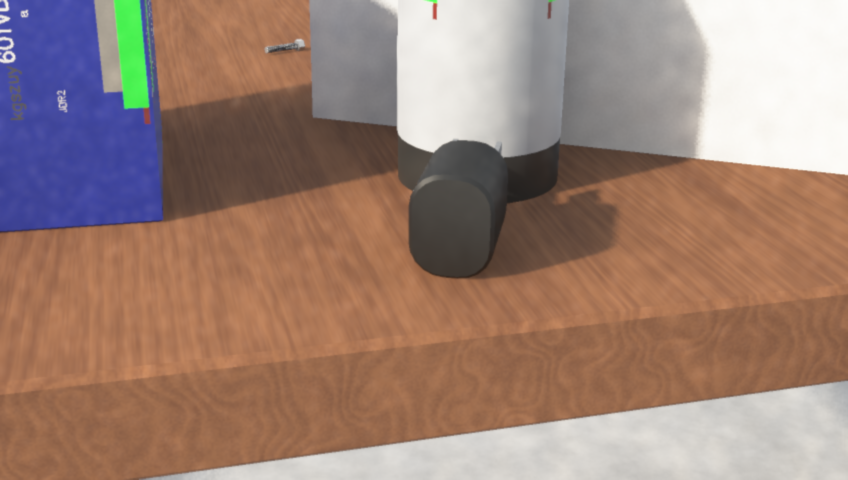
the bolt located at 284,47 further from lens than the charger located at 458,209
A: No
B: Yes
B
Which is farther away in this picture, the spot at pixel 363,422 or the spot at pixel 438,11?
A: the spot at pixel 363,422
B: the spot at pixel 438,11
B
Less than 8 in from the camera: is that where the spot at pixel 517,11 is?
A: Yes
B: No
B
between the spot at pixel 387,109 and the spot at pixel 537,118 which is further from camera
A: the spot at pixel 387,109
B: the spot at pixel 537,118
A
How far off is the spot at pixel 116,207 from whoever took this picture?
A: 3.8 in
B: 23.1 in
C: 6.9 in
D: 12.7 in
D
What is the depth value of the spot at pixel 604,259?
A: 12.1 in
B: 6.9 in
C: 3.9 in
A
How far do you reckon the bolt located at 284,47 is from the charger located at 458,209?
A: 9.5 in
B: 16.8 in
A
